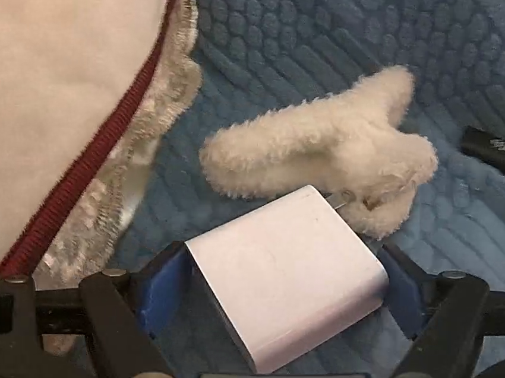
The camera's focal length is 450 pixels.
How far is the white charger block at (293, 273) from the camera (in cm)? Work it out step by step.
Physical size ≈ 4.7 cm
Edge pixels: (221, 310), (361, 239)
Apparent size = √((361 − 221)² + (310 − 239)²) = 157 px
Distance = focal length × physical size / apparent size = 450 × 4.7 / 157 = 13.5 cm
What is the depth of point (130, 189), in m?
0.18
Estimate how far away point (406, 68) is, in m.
0.22
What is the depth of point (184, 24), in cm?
21.5
